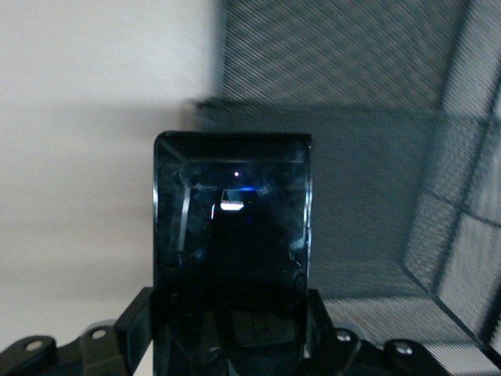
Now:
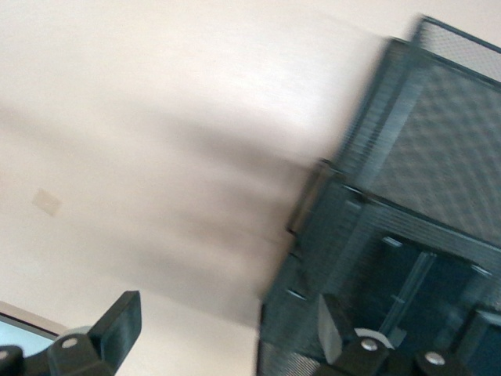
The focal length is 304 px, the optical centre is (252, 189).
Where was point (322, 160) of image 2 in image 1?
[208, 100]
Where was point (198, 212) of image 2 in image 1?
[104, 202]
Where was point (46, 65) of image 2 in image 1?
out of view
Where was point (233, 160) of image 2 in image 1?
[115, 134]
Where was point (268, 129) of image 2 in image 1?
[136, 86]
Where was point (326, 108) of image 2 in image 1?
[188, 41]
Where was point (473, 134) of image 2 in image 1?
[352, 16]
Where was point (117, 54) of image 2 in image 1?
out of view
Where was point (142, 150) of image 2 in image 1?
[10, 159]
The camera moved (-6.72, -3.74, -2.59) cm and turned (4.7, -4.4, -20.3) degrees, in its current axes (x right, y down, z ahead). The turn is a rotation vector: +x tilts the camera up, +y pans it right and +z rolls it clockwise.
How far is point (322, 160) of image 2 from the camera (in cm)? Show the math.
Match in image 1: (208, 100)
Lens distortion: small
With the camera's turn undone = (208, 100) rotated by (-4.7, 4.4, 20.3) degrees = (260, 121)
Disparity in x = 260 − 322 = -62 px
Pixels from centre = 260 − 252 = 8 px
Depth = (focal length × move right − pixels from centre × move ahead) ÷ disparity = (304 × (-6.72) − 8 × (-2.59)) ÷ (-62) = (-2042.88 − (-20.72)) ÷ (-62) = -2022.16 ÷ (-62) = 32.6 cm
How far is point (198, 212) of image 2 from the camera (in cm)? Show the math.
Match in image 1: (104, 202)
Lens distortion: small
With the camera's turn undone = (104, 202) rotated by (-4.7, 4.4, 20.3) degrees = (132, 179)
Disparity in x = 132 − 198 = -66 px
Pixels from centre = 132 − 252 = -120 px
Depth = (focal length × move right − pixels from centre × move ahead) ÷ disparity = (304 × (-6.72) − (-120) × (-2.59)) ÷ (-66) = (-2042.88 − 310.8) ÷ (-66) = -2353.68 ÷ (-66) = 35.7 cm
